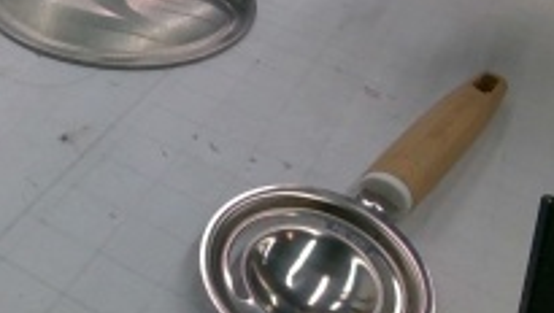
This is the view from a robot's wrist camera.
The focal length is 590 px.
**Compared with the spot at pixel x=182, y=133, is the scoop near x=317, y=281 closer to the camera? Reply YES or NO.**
YES

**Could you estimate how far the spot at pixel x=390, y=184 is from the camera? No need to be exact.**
22 cm

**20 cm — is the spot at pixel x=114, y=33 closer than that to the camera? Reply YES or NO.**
NO

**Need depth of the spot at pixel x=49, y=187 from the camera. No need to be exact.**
20 cm

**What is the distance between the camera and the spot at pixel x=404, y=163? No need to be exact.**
23 cm

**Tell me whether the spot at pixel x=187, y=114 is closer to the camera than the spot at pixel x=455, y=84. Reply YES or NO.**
YES

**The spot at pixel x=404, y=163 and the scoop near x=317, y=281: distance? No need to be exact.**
6 cm

